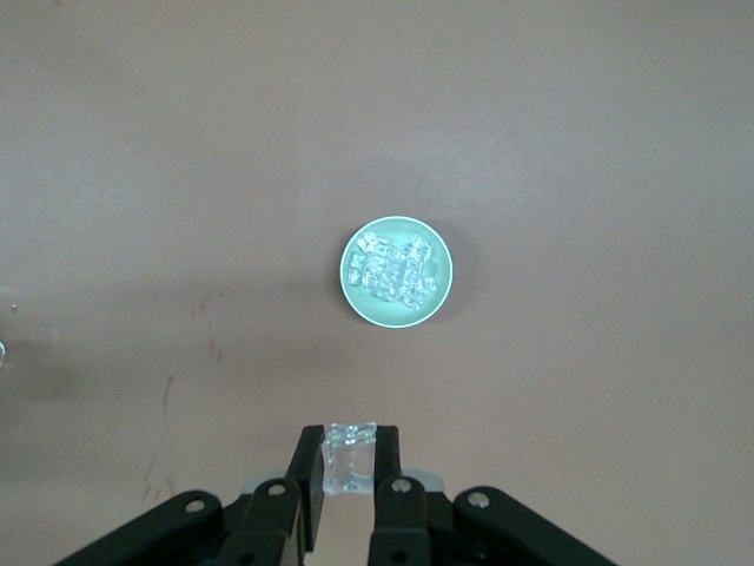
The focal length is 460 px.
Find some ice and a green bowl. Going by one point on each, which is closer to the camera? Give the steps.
Ice: at (349, 442), depth ~ 15.1 cm
Green bowl: at (402, 229), depth ~ 56.6 cm
Comparison: 15.1 < 56.6
Closer to the camera: ice
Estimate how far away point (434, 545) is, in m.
0.106
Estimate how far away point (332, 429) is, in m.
0.156
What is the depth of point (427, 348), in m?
0.611
